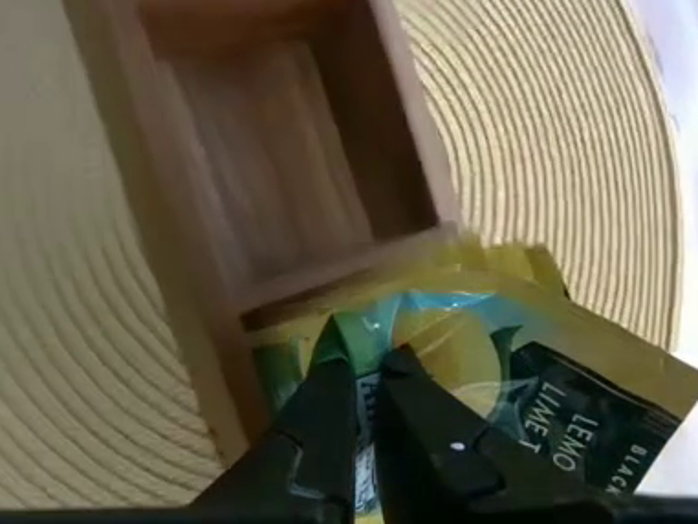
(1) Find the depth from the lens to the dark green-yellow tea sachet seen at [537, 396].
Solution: About 11.6 centimetres
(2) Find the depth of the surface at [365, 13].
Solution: About 18.3 centimetres
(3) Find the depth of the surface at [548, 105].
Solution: About 26.3 centimetres
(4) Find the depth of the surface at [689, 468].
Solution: About 27.8 centimetres
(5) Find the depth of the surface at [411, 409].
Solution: About 8.1 centimetres
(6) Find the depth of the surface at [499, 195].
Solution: About 24.6 centimetres
